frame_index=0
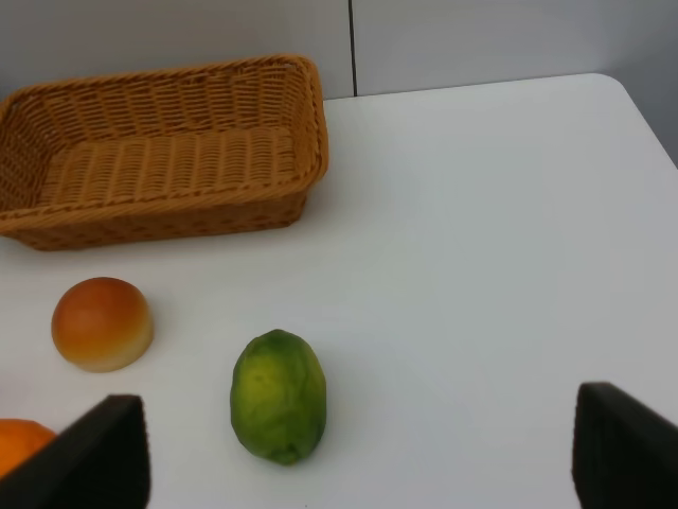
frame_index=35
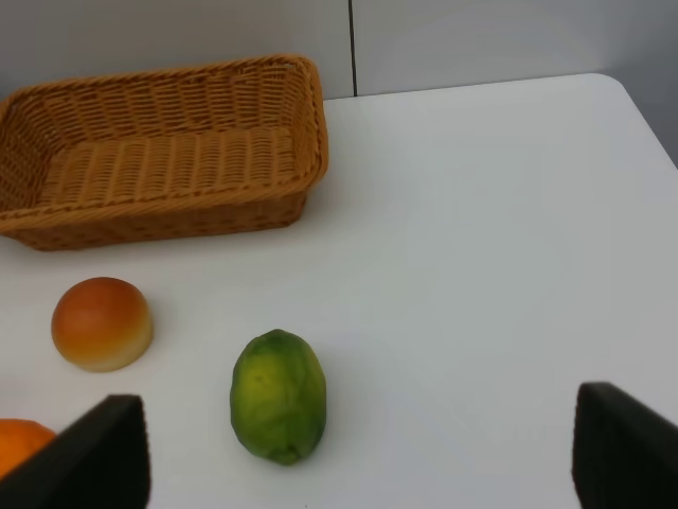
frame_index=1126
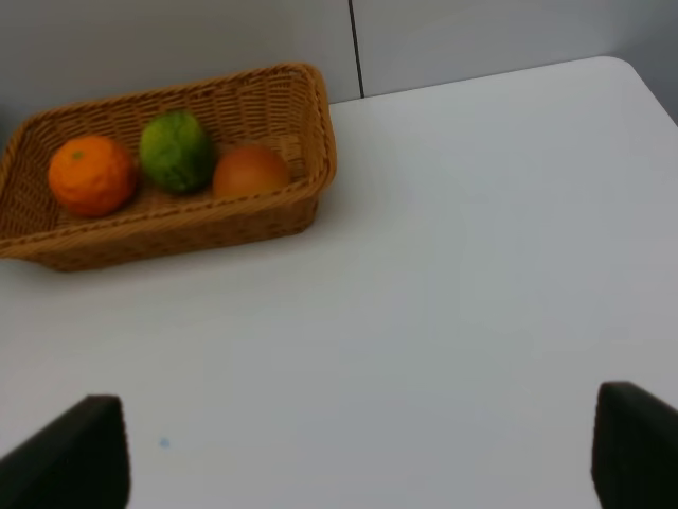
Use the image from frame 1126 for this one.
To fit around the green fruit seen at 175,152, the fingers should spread 7 centimeters.
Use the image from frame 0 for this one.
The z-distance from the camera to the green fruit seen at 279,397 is 37 centimeters.
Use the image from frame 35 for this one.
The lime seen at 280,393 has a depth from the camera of 37 centimeters.
